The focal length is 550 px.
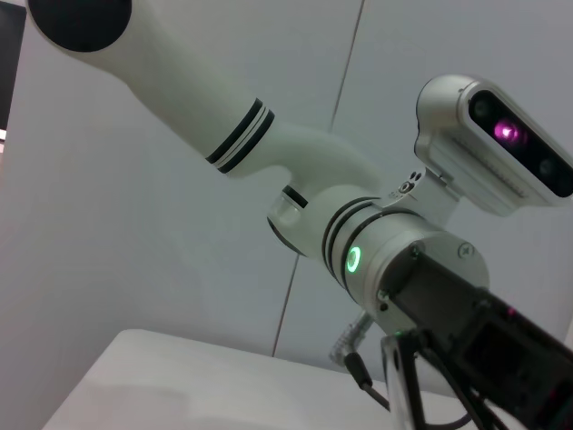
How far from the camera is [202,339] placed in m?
0.722

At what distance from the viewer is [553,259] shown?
2.363 ft

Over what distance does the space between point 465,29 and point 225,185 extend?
35.2cm

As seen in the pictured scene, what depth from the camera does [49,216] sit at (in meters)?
0.695

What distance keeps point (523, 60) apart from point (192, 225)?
0.462 meters

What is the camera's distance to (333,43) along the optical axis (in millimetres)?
678

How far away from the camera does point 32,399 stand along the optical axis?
2.369 feet

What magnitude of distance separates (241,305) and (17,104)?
37.0 centimetres

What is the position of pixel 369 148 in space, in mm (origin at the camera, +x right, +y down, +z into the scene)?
(105, -84, 697)

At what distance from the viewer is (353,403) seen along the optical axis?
656 mm

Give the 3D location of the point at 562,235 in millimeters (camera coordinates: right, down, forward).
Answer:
(358, 27, 716)

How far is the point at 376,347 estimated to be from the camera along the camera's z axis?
0.734m

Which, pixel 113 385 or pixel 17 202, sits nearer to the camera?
pixel 113 385

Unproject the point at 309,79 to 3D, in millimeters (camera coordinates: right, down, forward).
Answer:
(28, -168, 683)

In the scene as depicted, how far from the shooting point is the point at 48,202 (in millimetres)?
693

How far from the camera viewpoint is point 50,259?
2.303 feet

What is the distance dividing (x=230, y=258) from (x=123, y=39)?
0.404m

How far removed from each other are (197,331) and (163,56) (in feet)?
1.462

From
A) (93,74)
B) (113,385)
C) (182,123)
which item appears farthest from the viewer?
(93,74)

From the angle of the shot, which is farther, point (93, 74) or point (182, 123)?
point (93, 74)

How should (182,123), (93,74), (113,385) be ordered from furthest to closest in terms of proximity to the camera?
(93,74) > (113,385) > (182,123)

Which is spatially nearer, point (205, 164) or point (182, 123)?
point (182, 123)

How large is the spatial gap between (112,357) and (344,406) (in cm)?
27.0
